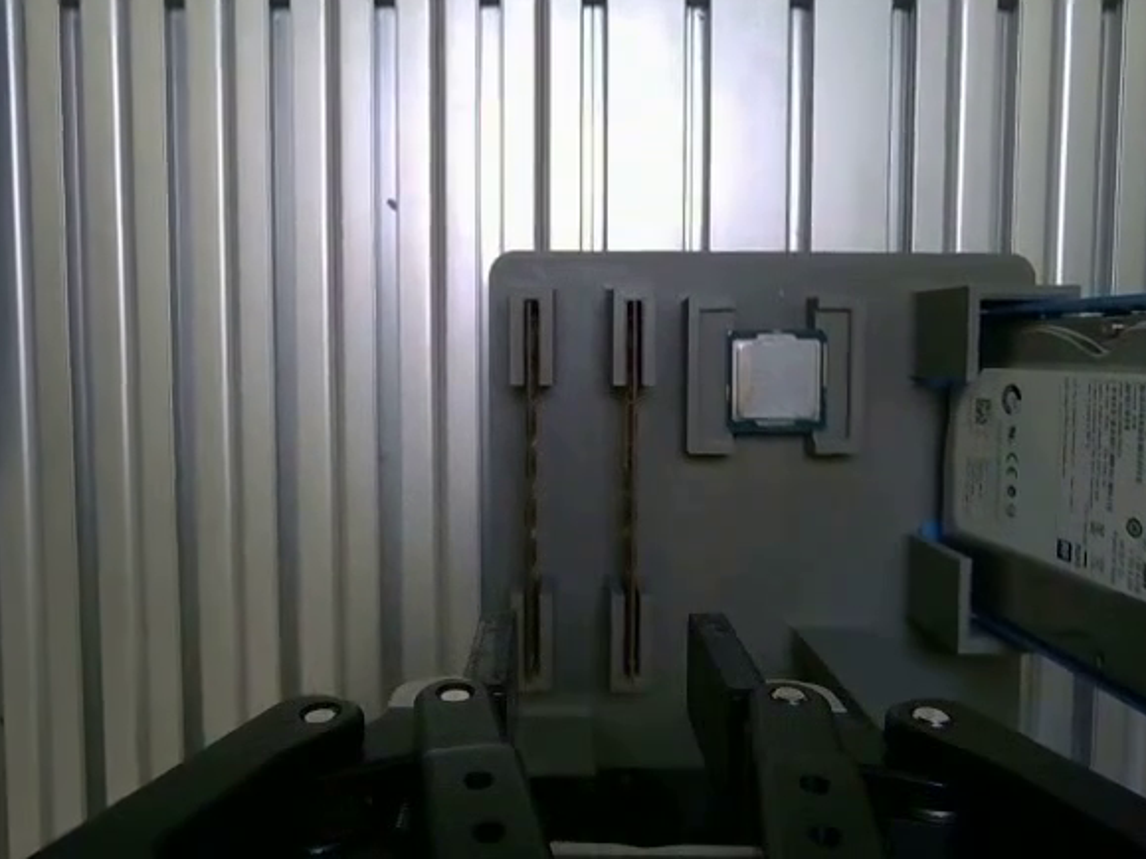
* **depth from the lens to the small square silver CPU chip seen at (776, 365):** 0.282 metres
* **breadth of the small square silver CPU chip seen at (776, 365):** 0.033 metres
